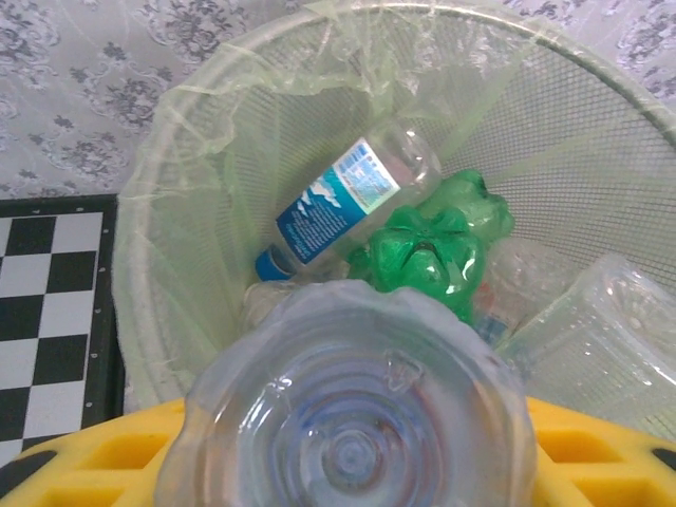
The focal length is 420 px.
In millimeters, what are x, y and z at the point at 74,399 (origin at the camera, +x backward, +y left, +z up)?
(-336, 220, -119)

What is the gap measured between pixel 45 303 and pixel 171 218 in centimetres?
28.9

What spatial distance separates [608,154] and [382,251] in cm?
13.7

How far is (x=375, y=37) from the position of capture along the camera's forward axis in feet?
0.711

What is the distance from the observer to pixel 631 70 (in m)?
0.357

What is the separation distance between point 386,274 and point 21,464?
0.181m

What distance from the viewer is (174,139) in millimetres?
163

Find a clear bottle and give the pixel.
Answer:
(354, 391)

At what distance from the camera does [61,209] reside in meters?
0.399

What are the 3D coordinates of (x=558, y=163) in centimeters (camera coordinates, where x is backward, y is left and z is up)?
(-25.5, -13.3, 5.6)

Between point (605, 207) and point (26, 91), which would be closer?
point (605, 207)

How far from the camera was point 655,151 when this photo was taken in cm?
20.9

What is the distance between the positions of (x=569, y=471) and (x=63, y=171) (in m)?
0.435

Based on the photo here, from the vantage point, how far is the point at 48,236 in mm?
387

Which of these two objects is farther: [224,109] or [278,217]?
[278,217]

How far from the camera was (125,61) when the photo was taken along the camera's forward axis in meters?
0.278

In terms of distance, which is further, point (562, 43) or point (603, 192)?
point (603, 192)

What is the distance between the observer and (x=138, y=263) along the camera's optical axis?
14.0 cm
